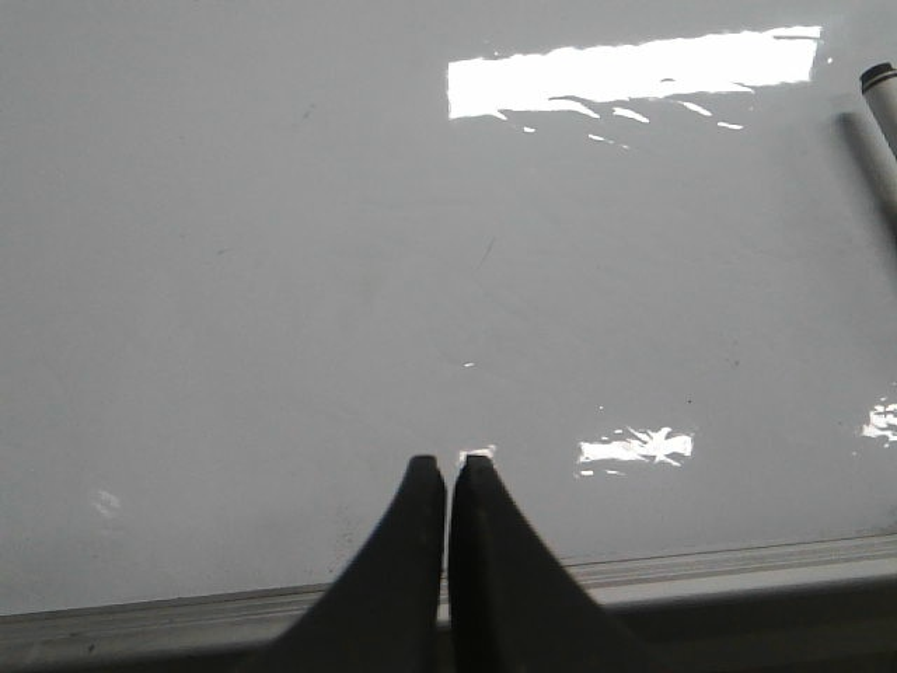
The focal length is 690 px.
the board near (349, 251) z distance from camera (inches):
11.4
the board near (349, 251) horizontal side vs hand:
left
